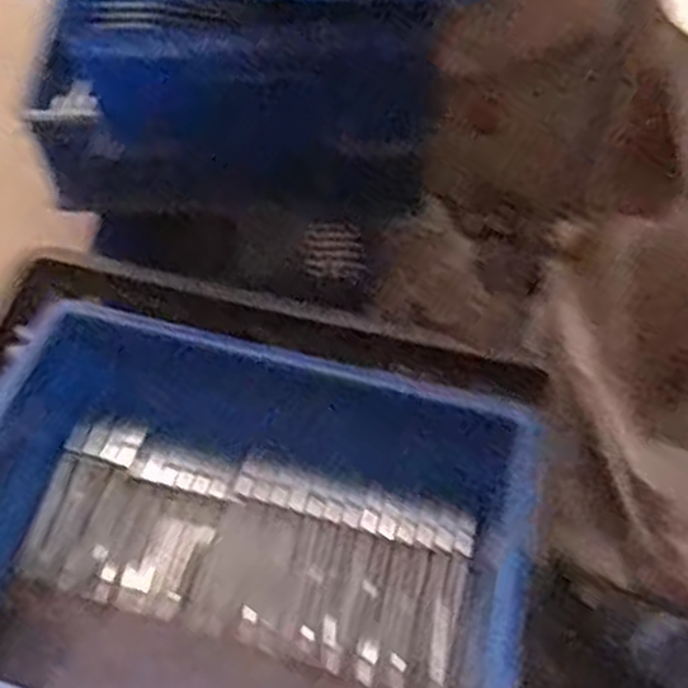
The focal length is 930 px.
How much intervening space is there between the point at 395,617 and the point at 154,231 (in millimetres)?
493

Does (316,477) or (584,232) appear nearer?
(316,477)

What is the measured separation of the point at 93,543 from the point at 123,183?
383 millimetres

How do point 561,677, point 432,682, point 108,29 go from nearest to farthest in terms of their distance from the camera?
point 432,682, point 108,29, point 561,677

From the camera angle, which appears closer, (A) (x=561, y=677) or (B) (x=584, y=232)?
(B) (x=584, y=232)

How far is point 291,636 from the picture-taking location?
611mm

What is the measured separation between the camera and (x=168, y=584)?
0.63 m

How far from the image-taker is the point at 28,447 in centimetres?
63.8

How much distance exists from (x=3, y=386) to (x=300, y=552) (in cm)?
22.5

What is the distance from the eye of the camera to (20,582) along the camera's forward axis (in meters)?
0.62

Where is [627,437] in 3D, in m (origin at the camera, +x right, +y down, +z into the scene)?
(0.215, 0.071, 0.744)

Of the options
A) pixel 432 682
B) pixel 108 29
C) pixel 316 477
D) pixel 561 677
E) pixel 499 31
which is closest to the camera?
pixel 432 682

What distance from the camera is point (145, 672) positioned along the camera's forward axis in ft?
2.00

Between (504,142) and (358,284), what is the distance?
0.966 feet

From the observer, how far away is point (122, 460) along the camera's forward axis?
65.6 cm

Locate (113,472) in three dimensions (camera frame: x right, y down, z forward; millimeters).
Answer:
(-165, 92, 653)

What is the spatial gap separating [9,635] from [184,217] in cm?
45.7

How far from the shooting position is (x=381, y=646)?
60.5cm

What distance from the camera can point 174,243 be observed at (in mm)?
948

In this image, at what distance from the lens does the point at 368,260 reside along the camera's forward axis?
96.9cm

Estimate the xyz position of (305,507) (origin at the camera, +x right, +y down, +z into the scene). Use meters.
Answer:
(-0.028, 0.111, 0.637)

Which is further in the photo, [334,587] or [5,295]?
[5,295]

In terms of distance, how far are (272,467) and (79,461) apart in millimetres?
138
